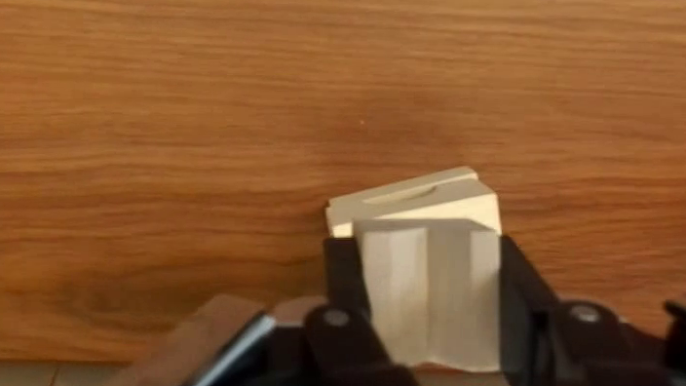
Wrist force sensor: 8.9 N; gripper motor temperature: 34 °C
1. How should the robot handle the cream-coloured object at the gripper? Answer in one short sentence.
Grip it firmly but gently from both sides and keep it steady while moving it.
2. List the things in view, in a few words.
Wood-grain surface, cream-coloured blocky objects, black gripper, part of a hand
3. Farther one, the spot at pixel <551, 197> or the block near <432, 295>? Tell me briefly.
My answer is the spot at pixel <551, 197>.
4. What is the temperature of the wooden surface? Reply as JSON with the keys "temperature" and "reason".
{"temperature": null, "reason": "I can't tell the temperature from a photo."}
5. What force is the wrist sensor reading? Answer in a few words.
8.9 N
